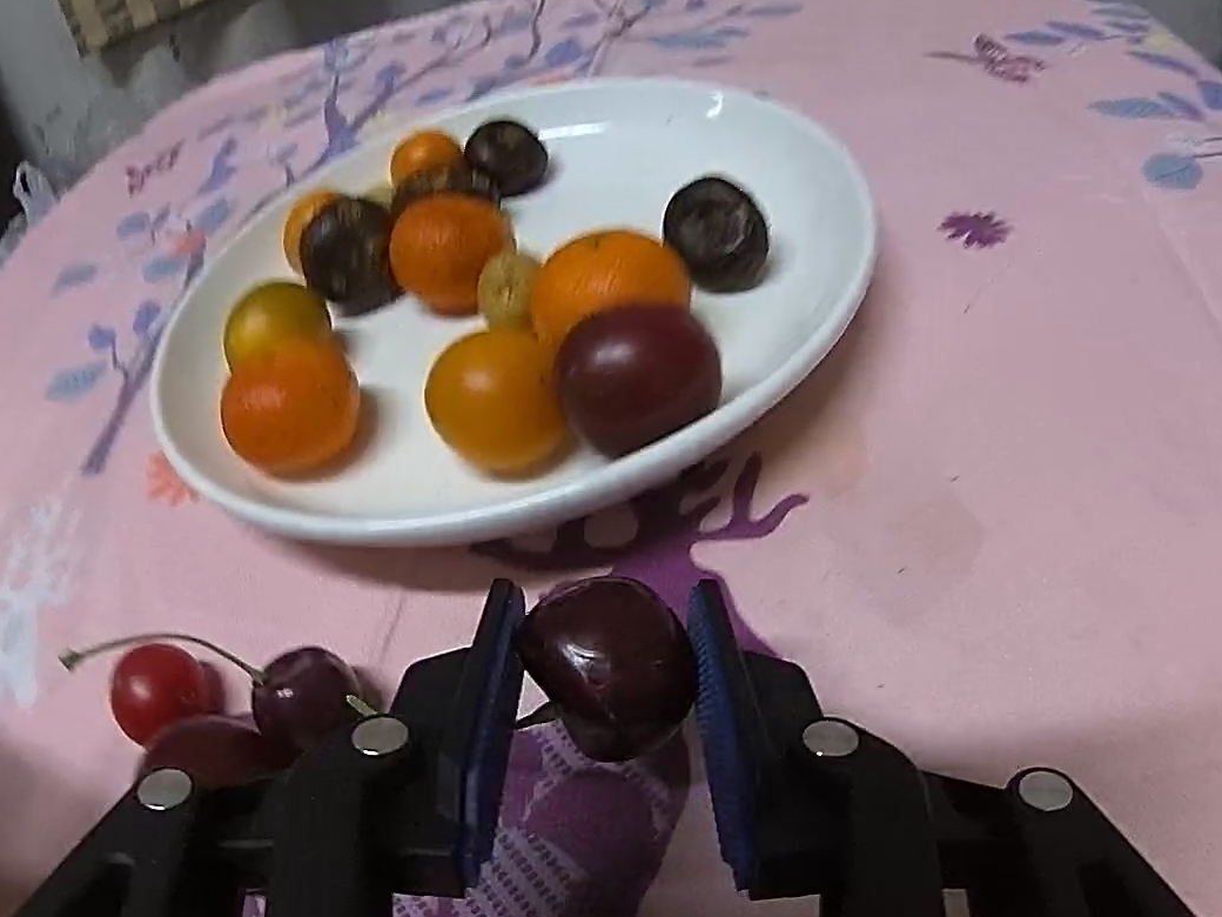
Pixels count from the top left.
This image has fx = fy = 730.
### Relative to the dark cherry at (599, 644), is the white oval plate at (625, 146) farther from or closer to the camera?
Farther.

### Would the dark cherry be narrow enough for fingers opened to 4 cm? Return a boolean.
True

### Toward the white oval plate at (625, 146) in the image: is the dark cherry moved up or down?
Up.

